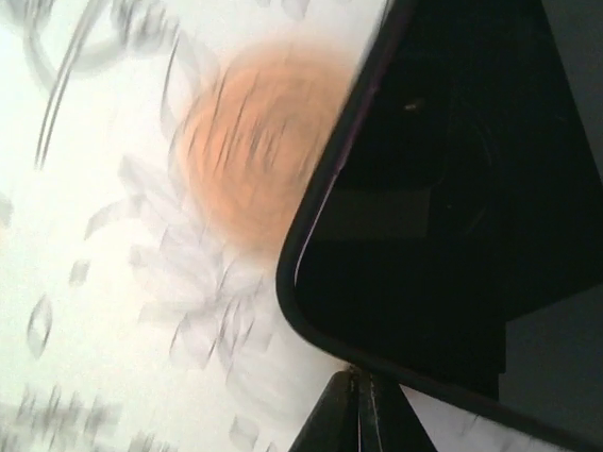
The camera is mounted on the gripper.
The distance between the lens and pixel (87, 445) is 0.103 metres.
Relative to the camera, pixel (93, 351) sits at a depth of 0.098 metres.
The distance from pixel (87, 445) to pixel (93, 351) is 0.022 metres.
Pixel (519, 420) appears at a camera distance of 0.090 metres.
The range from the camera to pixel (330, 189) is 0.086 metres.
